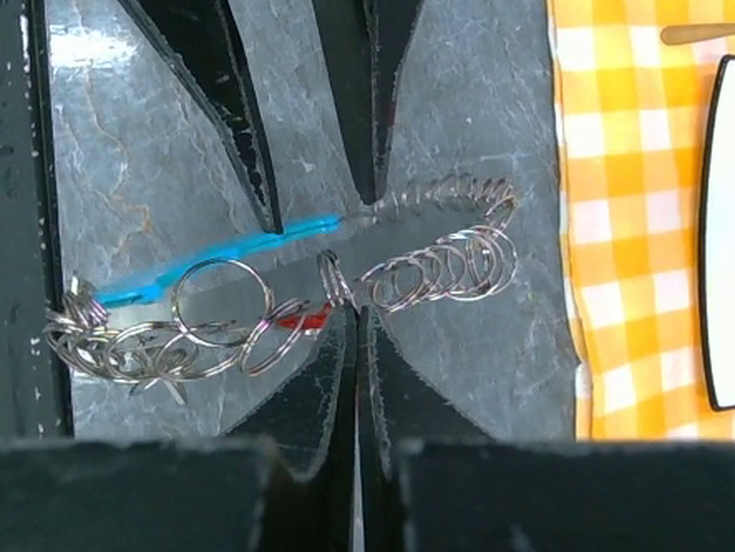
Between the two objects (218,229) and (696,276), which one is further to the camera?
(696,276)

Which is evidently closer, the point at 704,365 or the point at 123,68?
the point at 123,68

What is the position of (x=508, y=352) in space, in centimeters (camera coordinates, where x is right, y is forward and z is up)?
(8.1, 37.8, -4.4)

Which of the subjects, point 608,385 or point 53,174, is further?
point 608,385

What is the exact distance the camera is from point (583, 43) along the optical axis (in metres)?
0.369

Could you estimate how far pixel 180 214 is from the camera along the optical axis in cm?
32.4

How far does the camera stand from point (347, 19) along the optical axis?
0.441 ft

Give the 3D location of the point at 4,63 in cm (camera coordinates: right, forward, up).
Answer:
(-17.1, 29.7, 10.0)

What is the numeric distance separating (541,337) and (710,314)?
0.107 metres

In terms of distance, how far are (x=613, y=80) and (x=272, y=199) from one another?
0.296 m

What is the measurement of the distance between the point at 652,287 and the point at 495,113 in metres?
0.144

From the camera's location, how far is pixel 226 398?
1.107 feet

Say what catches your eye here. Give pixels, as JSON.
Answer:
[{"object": "keyring", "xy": [437, 271]}, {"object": "key", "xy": [309, 319]}]

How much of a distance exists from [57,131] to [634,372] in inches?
13.55

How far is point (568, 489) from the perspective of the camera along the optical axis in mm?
33

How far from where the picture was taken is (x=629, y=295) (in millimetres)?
388

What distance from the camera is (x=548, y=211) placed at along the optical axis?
0.379 metres

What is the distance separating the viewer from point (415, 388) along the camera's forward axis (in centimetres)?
9.9
